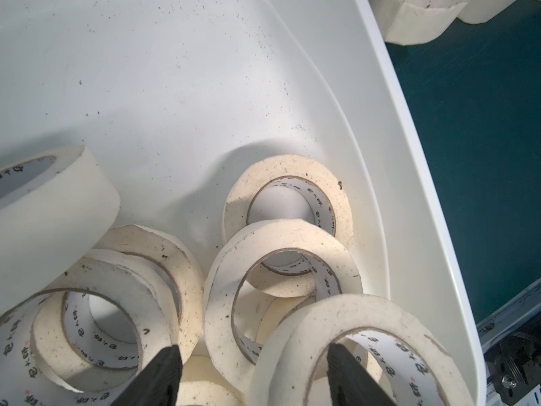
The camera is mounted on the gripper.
- After a 20 cm push forward along its pointing axis, is the end effector still shy of the art tape @ (159, 247)? Return JSON.
- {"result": false}
- In the picture from the camera on the wrist, what's the up/down difference between the masking tape roll @ (267, 237) and the gripper's direction line (cm)? Return JSON. Positive means up.
- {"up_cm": 0.5}
- Exercise: find the lateral displacement from the fingertips to the masking tape roll @ (267, 237). Give it in cm. Return JSON. Use signs: + is right.
- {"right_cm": 0.7}
- hmm, the art tape @ (159, 247)... left of my hand or right? Return JSON.
- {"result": "left"}
- In the direction the fingers point, how far is the masking tape roll @ (267, 237) ahead of the jaws (cm)? Return JSON.
- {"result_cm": 6.6}
